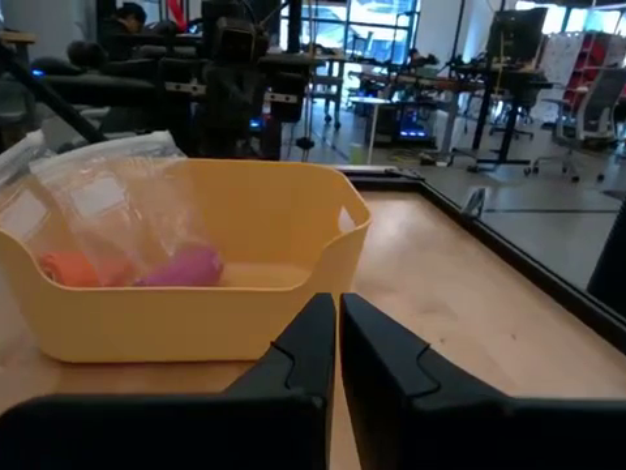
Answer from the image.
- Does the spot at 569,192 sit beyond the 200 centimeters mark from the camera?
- Yep
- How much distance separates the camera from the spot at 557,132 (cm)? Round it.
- About 464 centimeters
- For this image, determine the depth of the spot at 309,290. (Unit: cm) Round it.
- About 29 centimeters
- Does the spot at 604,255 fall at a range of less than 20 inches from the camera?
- Nope
